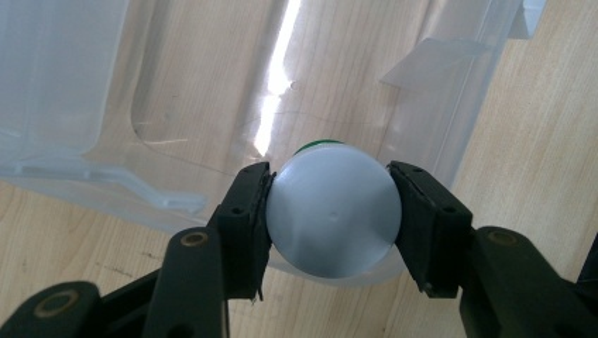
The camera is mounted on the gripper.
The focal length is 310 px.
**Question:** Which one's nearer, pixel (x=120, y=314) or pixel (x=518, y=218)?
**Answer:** pixel (x=120, y=314)

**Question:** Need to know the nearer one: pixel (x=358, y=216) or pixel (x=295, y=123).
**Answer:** pixel (x=358, y=216)

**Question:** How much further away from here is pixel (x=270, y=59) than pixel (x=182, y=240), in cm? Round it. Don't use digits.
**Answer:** fourteen centimetres

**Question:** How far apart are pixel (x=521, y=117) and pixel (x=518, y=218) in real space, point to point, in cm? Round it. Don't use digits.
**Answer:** seven centimetres

